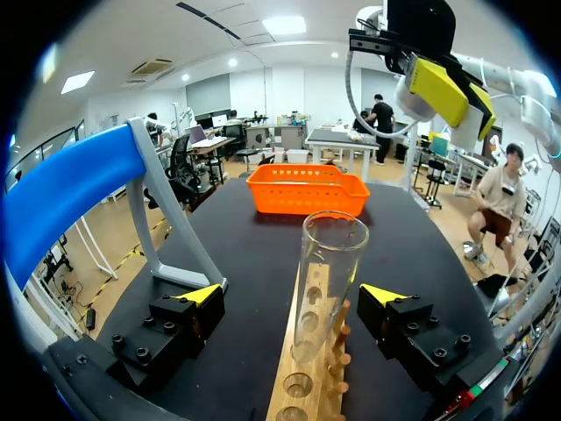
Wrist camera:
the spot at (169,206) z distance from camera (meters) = 0.189
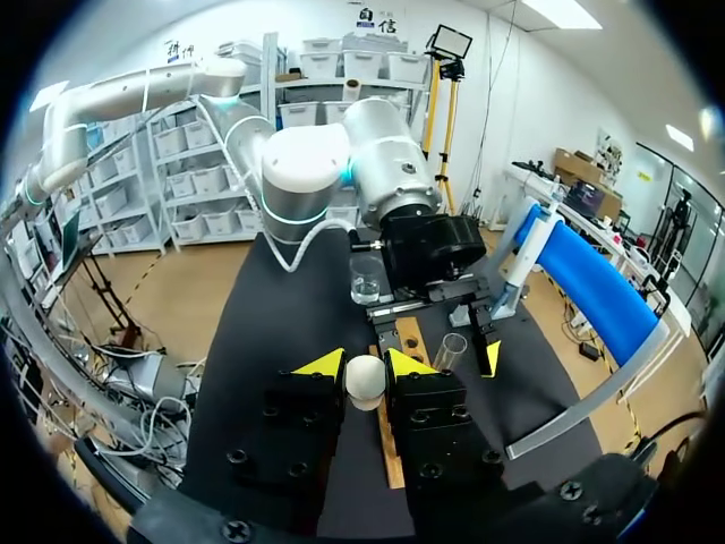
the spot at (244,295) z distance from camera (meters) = 0.485
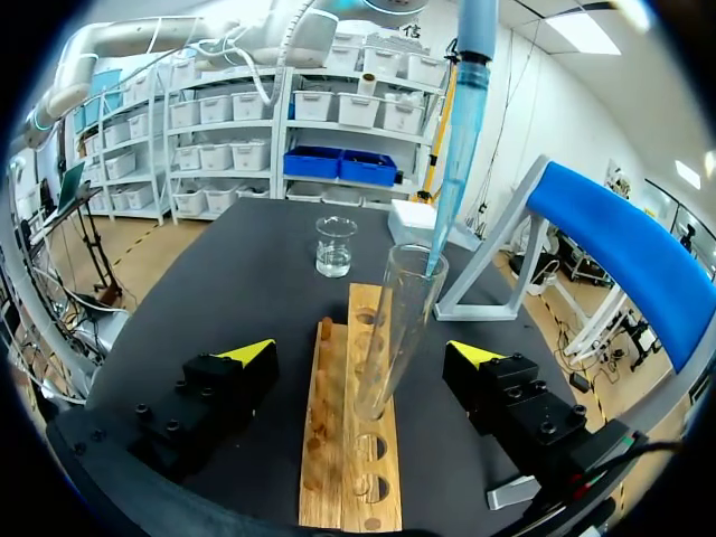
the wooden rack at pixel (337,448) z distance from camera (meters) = 0.161
